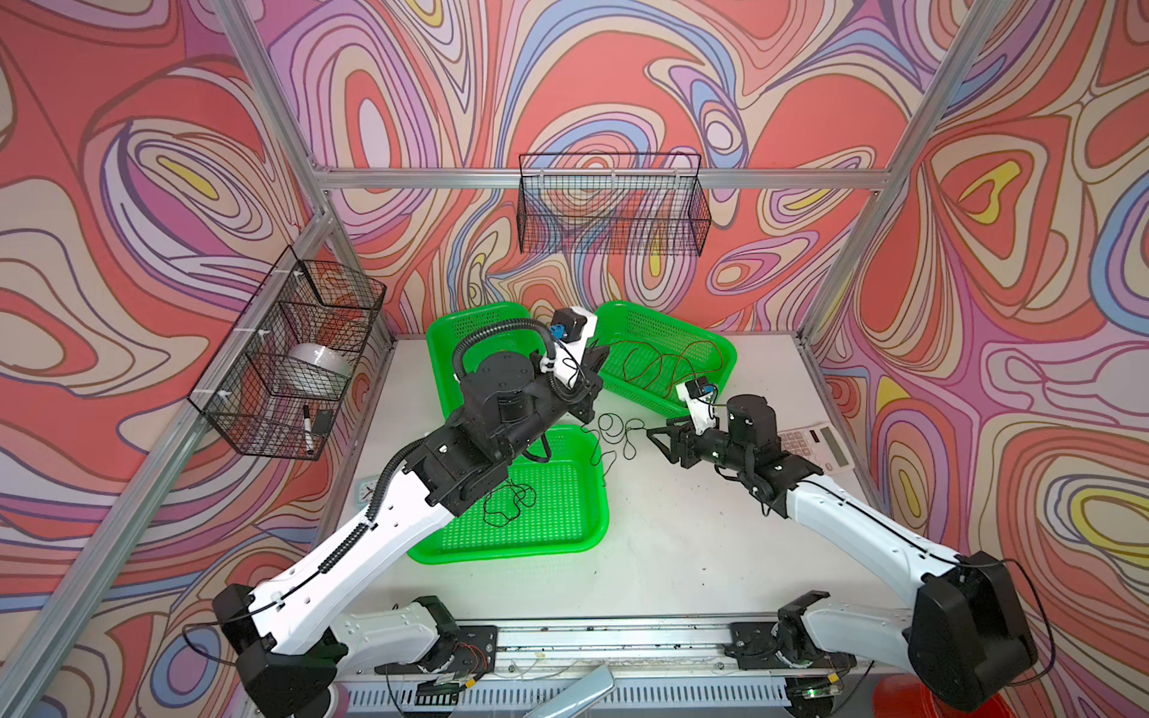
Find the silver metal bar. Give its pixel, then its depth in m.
(583, 693), 0.662 m
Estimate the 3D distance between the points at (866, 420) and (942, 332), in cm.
28.9
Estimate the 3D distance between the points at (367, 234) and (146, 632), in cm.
81.4
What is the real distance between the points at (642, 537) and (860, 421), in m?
0.61
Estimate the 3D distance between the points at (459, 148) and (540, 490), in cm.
73.3
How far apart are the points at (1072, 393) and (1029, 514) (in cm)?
19.3
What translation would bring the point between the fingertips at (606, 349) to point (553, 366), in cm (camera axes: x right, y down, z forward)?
-6.7, 2.6, -10.8
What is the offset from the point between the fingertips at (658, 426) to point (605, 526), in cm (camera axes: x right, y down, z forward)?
-10.3, 17.8, -3.3
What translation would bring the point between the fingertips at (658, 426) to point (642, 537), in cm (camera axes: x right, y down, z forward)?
-2.4, 22.5, 4.6
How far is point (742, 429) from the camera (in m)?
0.65
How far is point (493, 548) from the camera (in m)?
0.86
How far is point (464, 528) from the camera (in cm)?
87.9
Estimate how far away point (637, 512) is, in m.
0.91
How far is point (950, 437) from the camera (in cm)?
78.7
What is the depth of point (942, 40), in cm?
77.0
